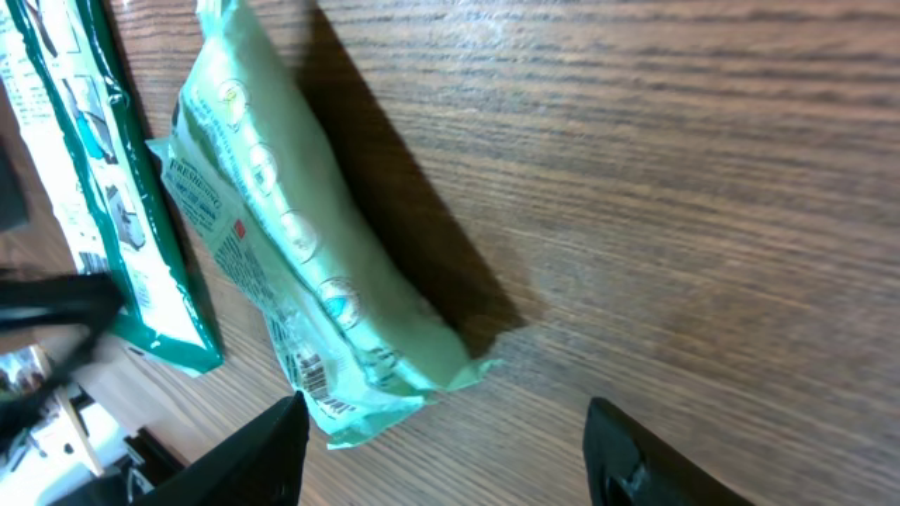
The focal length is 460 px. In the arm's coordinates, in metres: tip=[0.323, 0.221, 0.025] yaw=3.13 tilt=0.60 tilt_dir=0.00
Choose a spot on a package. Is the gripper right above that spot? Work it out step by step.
Package: at (370, 352)
Going straight down, the gripper lands at: (523, 333)
Offset right in the image ≈ -0.026 m
Offset up in the image ≈ 0.002 m
Image right, in the arm's axes = (cos(yaw), sin(yaw)) = (cos(3.13), sin(3.13)) = (-1.000, 0.012)
Image up, in the arm's axes = (-sin(yaw), cos(yaw)) = (-0.012, -1.000)
Move = offset right × image right + offset up × image up = -0.026 × (-1.000, 0.012) + 0.002 × (-0.012, -1.000) = (0.026, -0.002) m
Goal = tip + move = (0.323, 0.221) + (0.026, -0.002) = (0.349, 0.219) m
Distance to move = √(0.026² + (-0.002)²) = 0.026 m
Lined up (within 0.02 m)? 0.026 ≥ 0.02, so no
